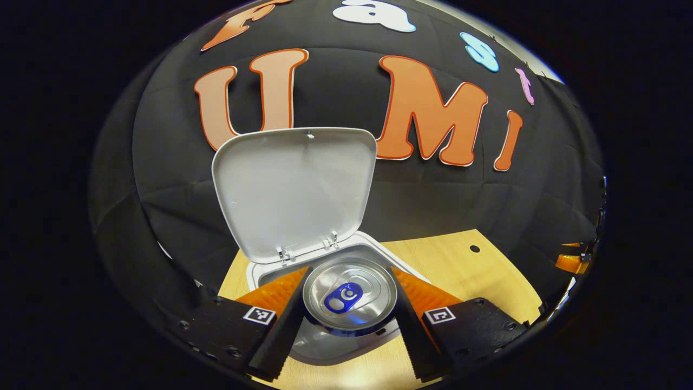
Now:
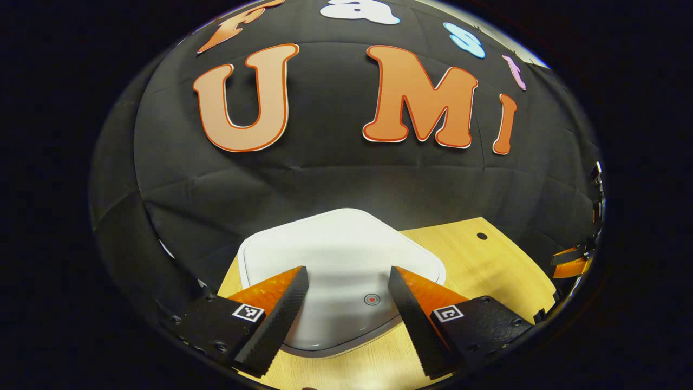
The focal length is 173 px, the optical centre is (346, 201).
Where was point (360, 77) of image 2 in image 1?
[370, 89]
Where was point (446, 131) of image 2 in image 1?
[451, 149]
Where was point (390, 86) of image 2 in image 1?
[399, 102]
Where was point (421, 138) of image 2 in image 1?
[425, 157]
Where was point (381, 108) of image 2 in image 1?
[388, 124]
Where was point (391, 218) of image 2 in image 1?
[388, 229]
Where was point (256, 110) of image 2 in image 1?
[259, 118]
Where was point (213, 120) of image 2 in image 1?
[214, 125]
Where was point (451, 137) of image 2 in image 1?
[455, 155]
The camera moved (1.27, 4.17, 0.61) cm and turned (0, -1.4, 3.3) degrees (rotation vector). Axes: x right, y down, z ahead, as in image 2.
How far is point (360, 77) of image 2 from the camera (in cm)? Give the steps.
In image 1: (370, 89)
Lens distortion: too large to triangulate
Estimated depth ≈ 30.1 cm
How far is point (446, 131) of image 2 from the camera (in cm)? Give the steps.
In image 1: (451, 149)
Lens distortion: too large to triangulate
Estimated depth ≈ 40.8 cm
